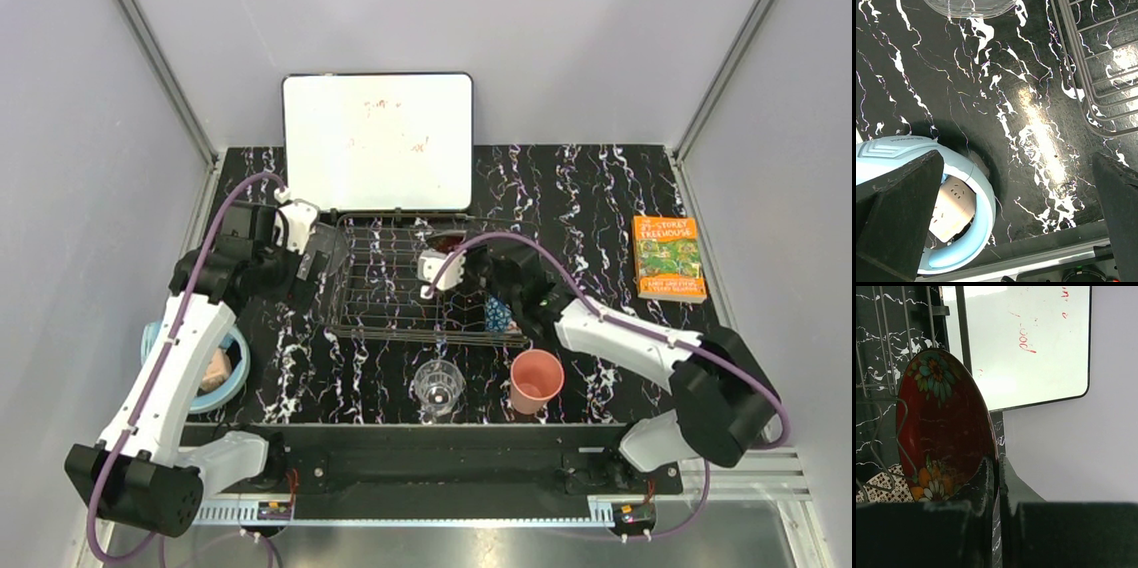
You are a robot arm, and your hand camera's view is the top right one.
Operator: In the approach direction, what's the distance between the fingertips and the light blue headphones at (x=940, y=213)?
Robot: Something like 4.3 centimetres.
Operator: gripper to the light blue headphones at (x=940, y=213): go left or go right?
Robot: Going by the photo, left.
